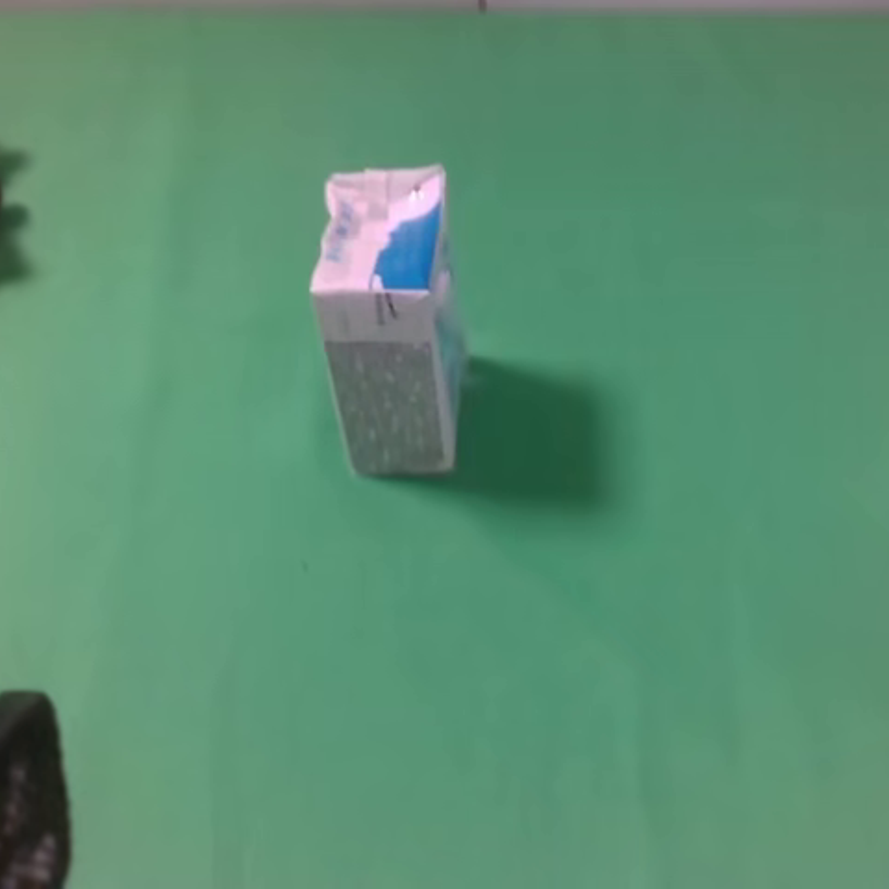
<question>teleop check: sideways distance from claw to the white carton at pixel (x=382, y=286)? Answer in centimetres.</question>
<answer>1.7 cm to the left</answer>
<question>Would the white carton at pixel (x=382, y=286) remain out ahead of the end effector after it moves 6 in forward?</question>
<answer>yes</answer>
